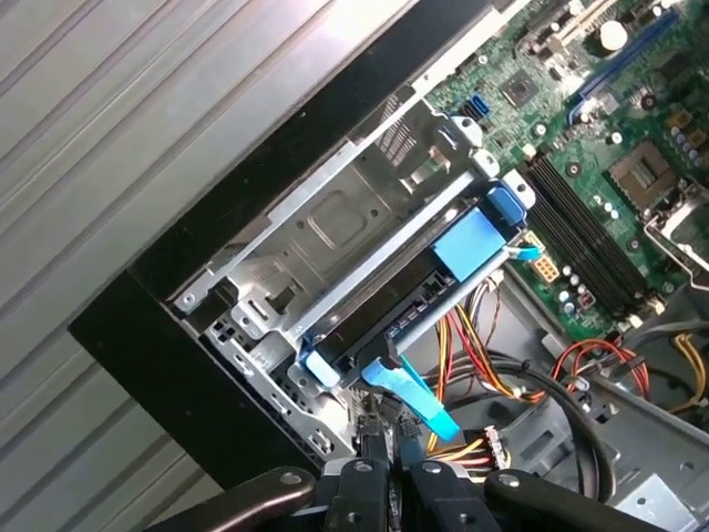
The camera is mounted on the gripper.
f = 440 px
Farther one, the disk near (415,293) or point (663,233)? Point (663,233).
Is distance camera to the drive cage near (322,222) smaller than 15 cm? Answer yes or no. no
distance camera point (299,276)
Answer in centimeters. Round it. Its depth is about 35 cm.
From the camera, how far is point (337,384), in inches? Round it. That's 8 in.
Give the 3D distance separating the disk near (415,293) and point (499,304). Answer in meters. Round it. I'd say 0.18 m.
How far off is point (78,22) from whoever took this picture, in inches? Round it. Looks like 13 in.
